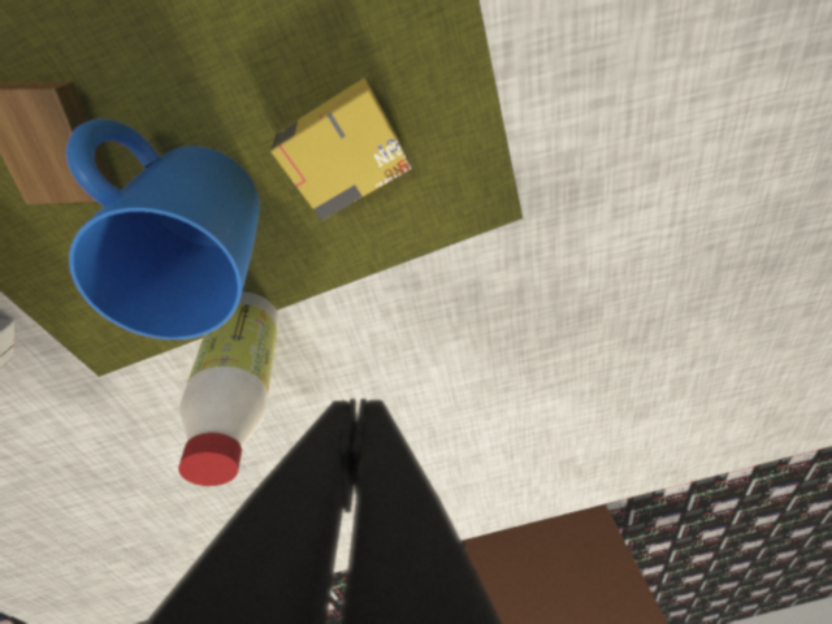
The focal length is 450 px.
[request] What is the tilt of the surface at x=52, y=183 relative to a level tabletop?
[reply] approx. 0 degrees
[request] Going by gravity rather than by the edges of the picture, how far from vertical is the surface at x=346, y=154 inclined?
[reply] approx. 90 degrees
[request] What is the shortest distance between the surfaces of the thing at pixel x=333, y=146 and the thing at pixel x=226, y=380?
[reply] approx. 9 centimetres
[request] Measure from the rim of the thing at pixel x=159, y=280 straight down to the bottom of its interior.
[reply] approx. 9 centimetres
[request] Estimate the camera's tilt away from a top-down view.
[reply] approx. 38 degrees
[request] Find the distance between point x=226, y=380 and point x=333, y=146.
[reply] approx. 15 centimetres
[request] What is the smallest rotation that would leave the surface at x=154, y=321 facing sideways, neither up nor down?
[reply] approx. 0 degrees
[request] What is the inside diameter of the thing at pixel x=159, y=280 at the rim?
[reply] approx. 7 centimetres
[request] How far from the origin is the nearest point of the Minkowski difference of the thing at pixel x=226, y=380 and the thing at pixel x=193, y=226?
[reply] approx. 4 centimetres
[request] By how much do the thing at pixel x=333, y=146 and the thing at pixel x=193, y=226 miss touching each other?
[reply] approx. 3 centimetres
